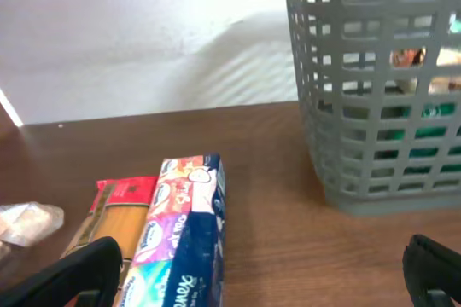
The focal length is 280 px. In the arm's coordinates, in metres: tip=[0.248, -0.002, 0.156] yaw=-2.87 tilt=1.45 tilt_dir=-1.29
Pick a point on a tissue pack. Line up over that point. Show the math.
Tissue pack: at (181, 230)
Where the gripper would land: below the image
Offset right in the image: about -0.089 m
Offset up in the image: about 0.112 m
Image right, in the arm's axes = (cos(yaw), sin(yaw)) = (cos(-2.87), sin(-2.87)) = (-0.963, -0.268)
Image up, in the arm's axes = (-sin(yaw), cos(yaw)) = (0.268, -0.963)
Move = offset right * image right + offset up * image up = -0.089 * (-0.963, -0.268) + 0.112 * (0.268, -0.963) = (0.116, -0.084) m
Target = tip + move = (0.248, -0.002) + (0.116, -0.084) = (0.364, -0.086) m
Distance to move = sqrt(0.116^2 + (-0.084)^2) = 0.143 m
Lined up before the move (within 0.02 m)? 0.143 >= 0.02, so no
